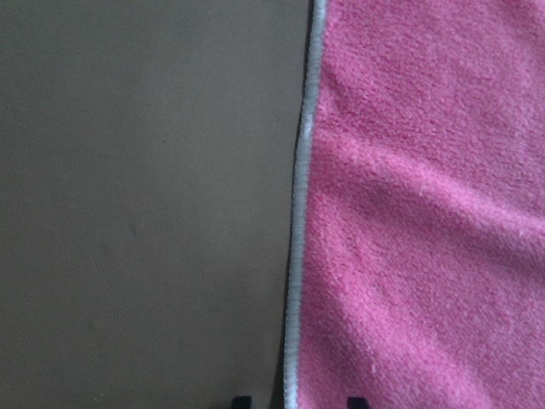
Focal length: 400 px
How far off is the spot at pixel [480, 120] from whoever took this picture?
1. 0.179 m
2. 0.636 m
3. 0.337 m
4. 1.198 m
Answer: 1. 0.179 m
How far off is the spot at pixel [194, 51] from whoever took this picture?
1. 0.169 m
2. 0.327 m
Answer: 1. 0.169 m
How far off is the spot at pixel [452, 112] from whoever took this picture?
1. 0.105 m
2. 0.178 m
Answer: 2. 0.178 m
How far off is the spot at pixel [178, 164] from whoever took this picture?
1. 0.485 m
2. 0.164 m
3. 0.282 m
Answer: 2. 0.164 m
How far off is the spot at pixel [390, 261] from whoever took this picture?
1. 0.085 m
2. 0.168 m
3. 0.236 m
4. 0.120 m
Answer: 2. 0.168 m
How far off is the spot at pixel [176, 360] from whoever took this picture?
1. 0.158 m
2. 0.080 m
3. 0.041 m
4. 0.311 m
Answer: 1. 0.158 m
